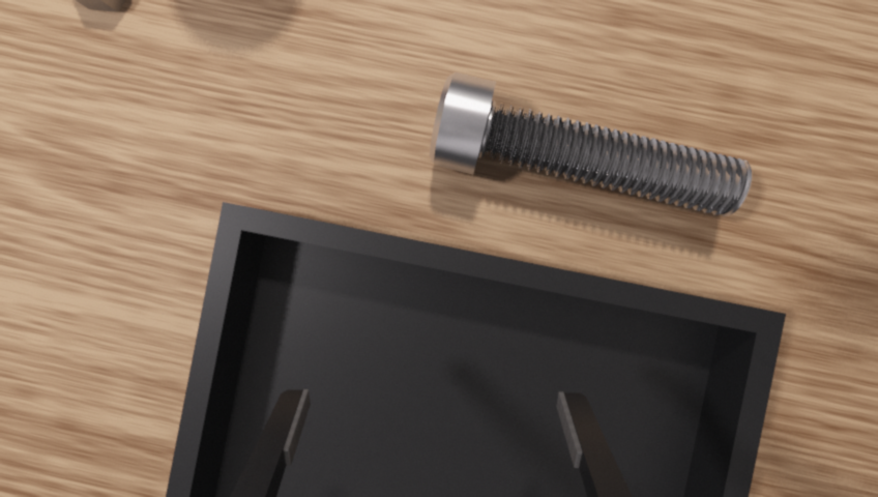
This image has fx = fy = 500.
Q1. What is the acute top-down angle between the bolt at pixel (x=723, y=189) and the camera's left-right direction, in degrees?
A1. 14°

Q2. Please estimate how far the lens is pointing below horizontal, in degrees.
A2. 88°

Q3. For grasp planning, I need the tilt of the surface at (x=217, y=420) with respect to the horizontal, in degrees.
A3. 90°

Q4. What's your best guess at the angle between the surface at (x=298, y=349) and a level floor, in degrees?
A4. 0°

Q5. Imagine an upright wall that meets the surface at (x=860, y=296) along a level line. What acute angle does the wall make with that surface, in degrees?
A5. 90°

